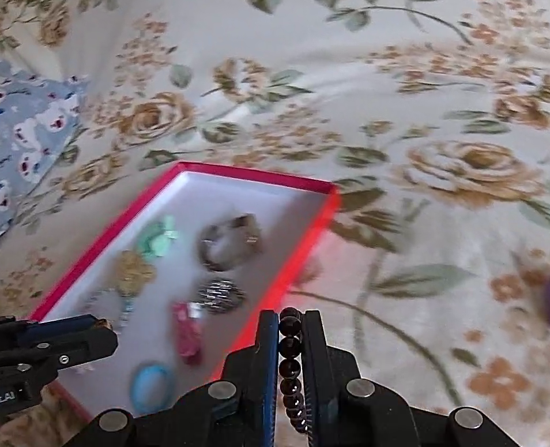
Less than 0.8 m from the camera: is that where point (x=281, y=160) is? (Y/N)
Y
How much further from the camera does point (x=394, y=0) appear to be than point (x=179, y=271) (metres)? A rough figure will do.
0.11 m
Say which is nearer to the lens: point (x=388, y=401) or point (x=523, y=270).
point (x=388, y=401)
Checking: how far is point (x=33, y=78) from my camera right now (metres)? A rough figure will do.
0.66 m
